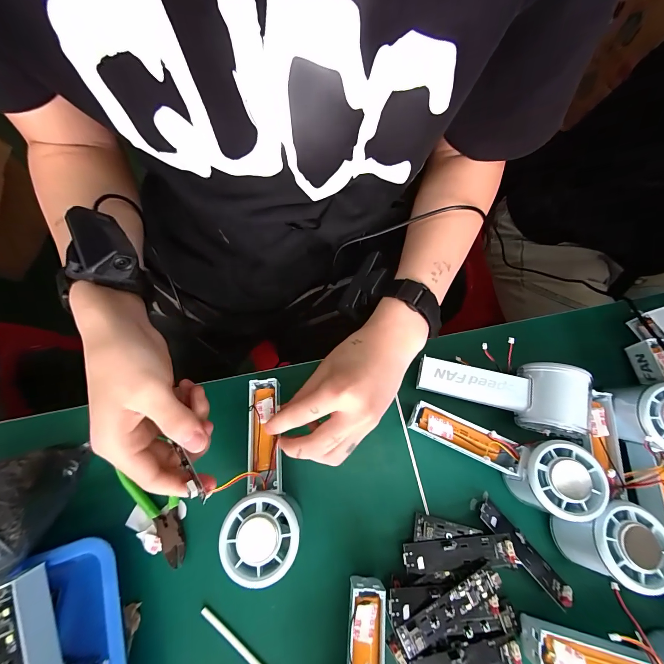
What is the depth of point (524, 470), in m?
0.251
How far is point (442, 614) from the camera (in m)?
0.237
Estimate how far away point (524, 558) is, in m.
0.256
